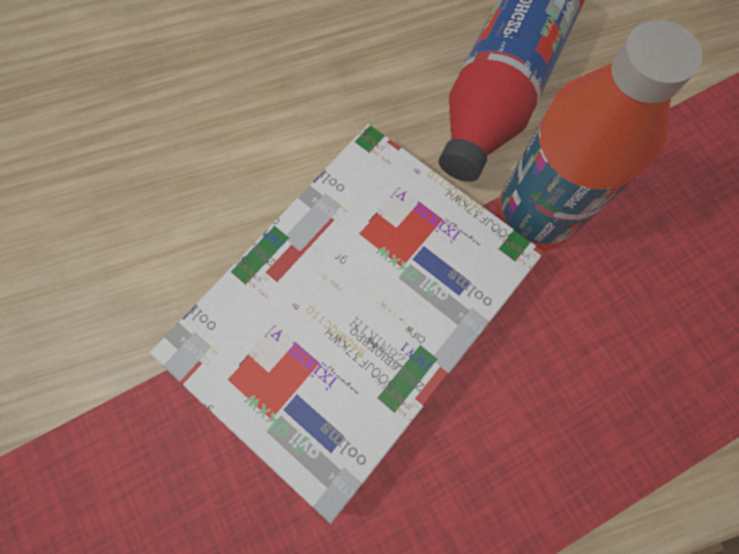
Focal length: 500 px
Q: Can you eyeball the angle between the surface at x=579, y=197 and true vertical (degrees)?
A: 0
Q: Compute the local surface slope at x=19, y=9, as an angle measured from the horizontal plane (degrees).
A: 0
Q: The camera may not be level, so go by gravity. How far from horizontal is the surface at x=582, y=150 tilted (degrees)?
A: 64
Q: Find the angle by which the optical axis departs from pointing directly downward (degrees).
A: 16
